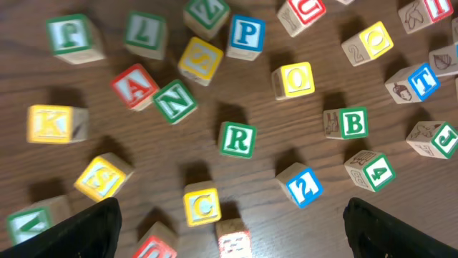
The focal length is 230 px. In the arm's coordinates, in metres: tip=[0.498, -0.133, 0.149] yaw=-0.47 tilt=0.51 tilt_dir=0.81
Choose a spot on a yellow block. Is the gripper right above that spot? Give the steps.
Yellow block: at (201, 201)
Spot straight below the gripper: (207, 167)
Error right in the picture ≈ -0.007 m
Error up in the picture ≈ -0.027 m
Picture right, in the arm's axes = (cos(yaw), sin(yaw)) = (cos(-0.47), sin(-0.47)) = (0.892, -0.453)
Picture up, in the arm's axes = (-sin(yaw), cos(yaw)) = (0.453, 0.892)
Move = error right × picture right + error up × picture up = -0.007 × (0.892, -0.453) + (-0.027) × (0.453, 0.892) = (-0.018, -0.021) m
Goal = tip + move = (0.498, -0.133) + (-0.018, -0.021) = (0.480, -0.154) m
Distance to move = √((-0.018)² + (-0.021)²) = 0.028 m
Lined up (within 0.02 m)? 0.028 ≥ 0.02, so no
